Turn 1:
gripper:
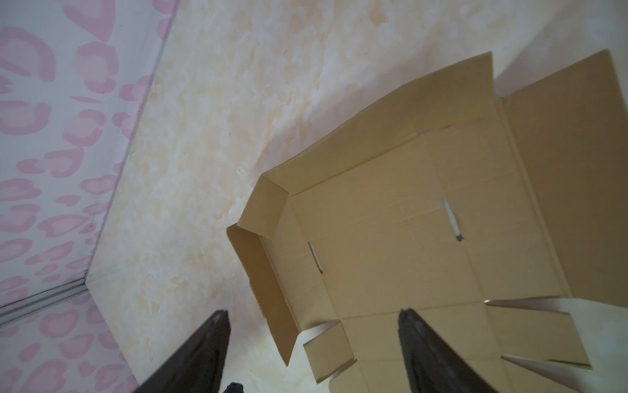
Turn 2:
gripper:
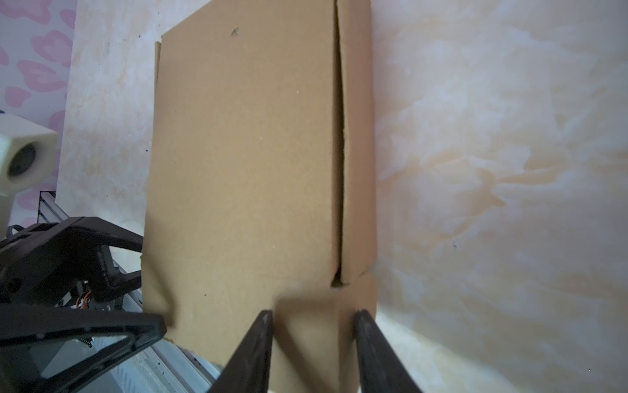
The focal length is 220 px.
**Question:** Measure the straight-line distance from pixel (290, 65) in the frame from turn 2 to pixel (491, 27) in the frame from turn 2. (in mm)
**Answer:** about 105 mm

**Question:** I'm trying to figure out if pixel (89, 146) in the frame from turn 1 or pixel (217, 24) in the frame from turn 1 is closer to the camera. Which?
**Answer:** pixel (217, 24) in the frame from turn 1

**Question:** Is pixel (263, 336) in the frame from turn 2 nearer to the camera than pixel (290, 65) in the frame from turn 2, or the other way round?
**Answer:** pixel (263, 336) in the frame from turn 2

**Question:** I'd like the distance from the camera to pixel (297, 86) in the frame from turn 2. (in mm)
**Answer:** about 101 mm

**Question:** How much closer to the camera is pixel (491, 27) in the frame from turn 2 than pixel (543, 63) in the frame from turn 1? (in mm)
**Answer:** 47 mm

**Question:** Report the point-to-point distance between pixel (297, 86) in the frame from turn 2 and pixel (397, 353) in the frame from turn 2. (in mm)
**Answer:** about 149 mm

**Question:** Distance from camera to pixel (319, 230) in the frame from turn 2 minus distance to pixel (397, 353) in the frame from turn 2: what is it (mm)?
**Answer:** about -40 mm

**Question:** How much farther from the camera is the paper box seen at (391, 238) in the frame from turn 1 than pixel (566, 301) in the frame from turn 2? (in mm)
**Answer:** 128 mm

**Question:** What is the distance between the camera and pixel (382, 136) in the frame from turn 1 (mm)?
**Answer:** about 197 mm

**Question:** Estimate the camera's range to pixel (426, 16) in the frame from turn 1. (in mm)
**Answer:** about 184 mm

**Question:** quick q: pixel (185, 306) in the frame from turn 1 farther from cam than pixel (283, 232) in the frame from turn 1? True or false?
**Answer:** true

